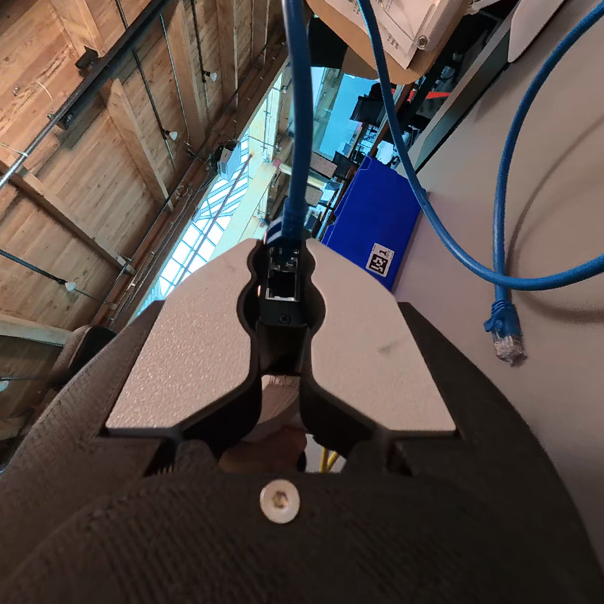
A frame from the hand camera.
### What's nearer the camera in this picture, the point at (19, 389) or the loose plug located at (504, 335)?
The loose plug located at (504, 335) is closer.

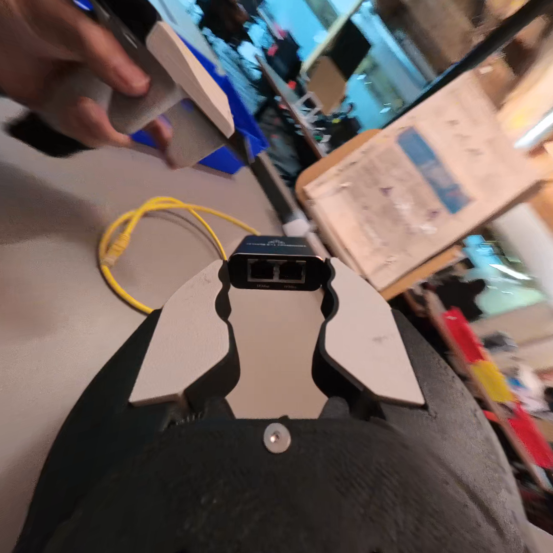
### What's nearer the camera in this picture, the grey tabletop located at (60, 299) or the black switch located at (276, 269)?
The black switch is closer.

